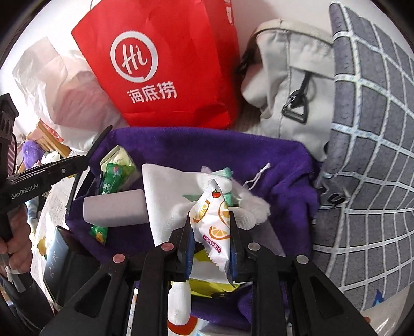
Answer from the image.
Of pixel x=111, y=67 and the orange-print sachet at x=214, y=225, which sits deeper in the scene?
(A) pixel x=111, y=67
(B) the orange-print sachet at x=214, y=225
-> A
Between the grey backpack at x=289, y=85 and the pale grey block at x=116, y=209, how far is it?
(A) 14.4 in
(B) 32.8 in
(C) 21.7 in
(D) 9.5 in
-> D
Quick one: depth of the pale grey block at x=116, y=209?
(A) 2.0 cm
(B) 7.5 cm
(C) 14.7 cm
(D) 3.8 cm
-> C
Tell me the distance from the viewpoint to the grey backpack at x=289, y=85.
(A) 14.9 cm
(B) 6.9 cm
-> A
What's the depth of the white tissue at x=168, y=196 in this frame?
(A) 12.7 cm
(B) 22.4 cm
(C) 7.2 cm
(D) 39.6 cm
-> A
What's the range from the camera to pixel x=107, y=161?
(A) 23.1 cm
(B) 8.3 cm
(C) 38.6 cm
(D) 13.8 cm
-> A
